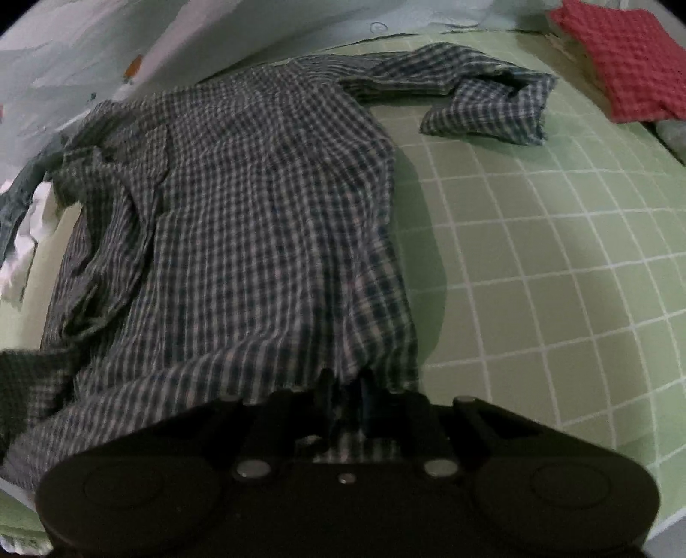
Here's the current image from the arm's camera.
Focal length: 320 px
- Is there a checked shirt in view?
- Yes.
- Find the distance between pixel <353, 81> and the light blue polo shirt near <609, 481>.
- There isn't a light blue polo shirt in this view.
